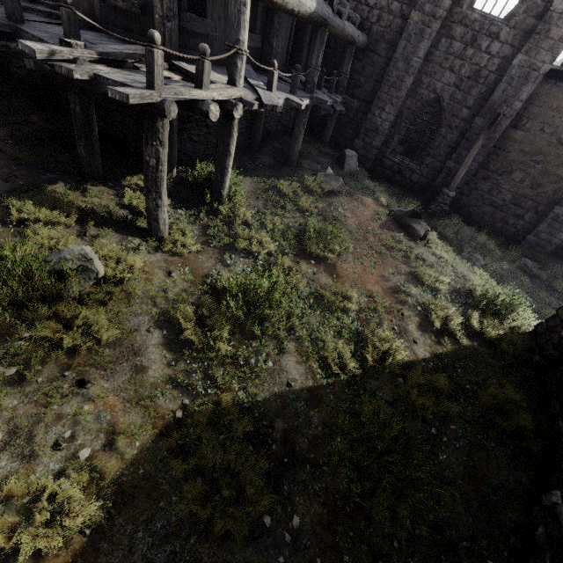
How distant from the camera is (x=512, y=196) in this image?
551 inches

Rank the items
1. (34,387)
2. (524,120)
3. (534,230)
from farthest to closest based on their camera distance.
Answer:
(534,230)
(524,120)
(34,387)

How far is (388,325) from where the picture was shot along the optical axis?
6352 mm

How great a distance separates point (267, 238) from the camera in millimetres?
7430

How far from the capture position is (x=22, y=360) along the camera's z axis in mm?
3701

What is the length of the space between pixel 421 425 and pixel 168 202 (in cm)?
760

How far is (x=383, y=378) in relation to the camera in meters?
5.55

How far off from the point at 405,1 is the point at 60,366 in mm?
17898

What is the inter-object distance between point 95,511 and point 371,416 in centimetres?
398

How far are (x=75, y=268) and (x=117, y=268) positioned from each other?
0.89m

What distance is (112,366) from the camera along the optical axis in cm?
414

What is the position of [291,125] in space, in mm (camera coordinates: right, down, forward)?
(546, -8420, 15180)

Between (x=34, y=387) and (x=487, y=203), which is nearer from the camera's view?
(x=34, y=387)

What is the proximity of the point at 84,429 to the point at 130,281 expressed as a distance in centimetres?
273

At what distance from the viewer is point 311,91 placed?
32.7 feet

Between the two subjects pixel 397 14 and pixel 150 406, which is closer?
pixel 150 406

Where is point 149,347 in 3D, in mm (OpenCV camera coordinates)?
(-2203, 1090, 4684)

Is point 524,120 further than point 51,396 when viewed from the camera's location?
Yes

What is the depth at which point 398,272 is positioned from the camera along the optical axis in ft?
26.4

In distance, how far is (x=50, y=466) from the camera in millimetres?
3104

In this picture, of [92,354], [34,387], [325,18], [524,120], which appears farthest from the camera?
[524,120]

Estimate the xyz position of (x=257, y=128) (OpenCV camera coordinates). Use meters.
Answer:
(-1.00, -6.32, 11.65)

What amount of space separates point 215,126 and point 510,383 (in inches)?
433
